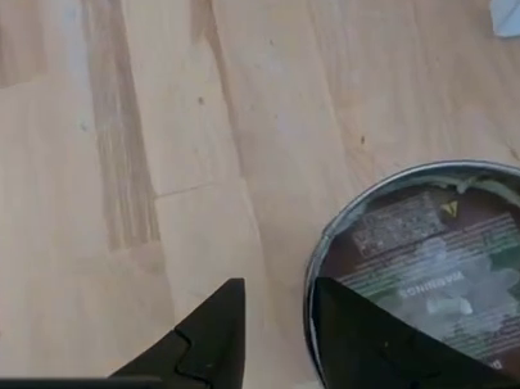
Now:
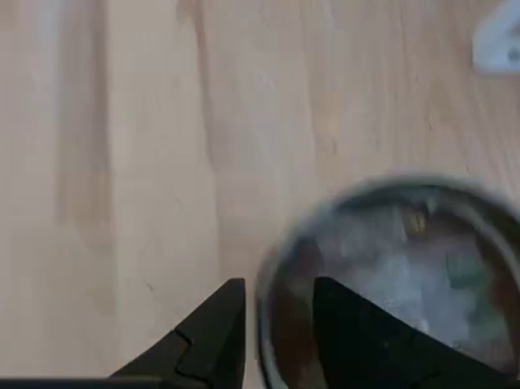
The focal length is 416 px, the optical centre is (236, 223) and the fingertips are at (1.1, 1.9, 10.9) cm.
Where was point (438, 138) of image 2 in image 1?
[467, 113]
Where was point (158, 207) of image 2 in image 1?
[200, 221]
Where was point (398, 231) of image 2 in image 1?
[431, 216]
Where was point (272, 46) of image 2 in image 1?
[286, 49]
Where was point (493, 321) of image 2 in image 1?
out of view
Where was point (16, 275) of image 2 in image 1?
[80, 301]
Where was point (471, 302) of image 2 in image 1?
[516, 278]
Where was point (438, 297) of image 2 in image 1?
[480, 277]
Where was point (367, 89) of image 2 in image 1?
[387, 76]
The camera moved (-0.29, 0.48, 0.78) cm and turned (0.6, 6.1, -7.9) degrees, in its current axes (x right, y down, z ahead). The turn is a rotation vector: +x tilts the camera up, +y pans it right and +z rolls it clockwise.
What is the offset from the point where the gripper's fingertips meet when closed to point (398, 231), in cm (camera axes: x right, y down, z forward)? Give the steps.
In image 1: (431, 216)
Lens distortion: small
With the camera's turn undone = (431, 216) rotated by (-0.6, -6.1, 7.9) degrees = (378, 243)
Disparity in x = 378 - 398 = -20 px
Pixels from centre = 378 - 236 = 142 px
Depth = (focal length × move right - pixels from centre × move ahead) / disparity = (416 × (-0.29) - 142 × 0.78) / (-20) = (-120.64 - 110.76) / (-20) = -231.4 / (-20) = 11.6 cm
Right of the camera = (x - centre x) × depth / focal length = (398 - 236) × 11.6 / 416 = 4.5 cm
Down from the camera = (y - centre y) × depth / focal length = (231 - 223) × 11.6 / 416 = 0.2 cm
Offset = (right, down, depth) - fingertips = (4.5, 0.2, 11.6) - (1.1, 1.9, 10.9) = (3.4, -1.7, 0.7) cm
Would the fingertips close on that exact spot? maybe
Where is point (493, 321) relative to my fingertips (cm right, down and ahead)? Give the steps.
In image 1: out of view, so can't triangulate
Depth by eye ≈ 11.3 cm
Right of the camera = (x - centre x) × depth / focal length = (493 - 236) × 11.3 / 416 = 7.0 cm
Down from the camera = (y - centre y) × depth / focal length = (321 - 223) × 11.3 / 416 = 2.7 cm
Offset = (right, down, depth) - fingertips = (7.0, 2.7, 11.3) - (1.1, 1.9, 10.9) = (5.9, 0.8, 0.4) cm
Would the fingertips close on that exact spot? no
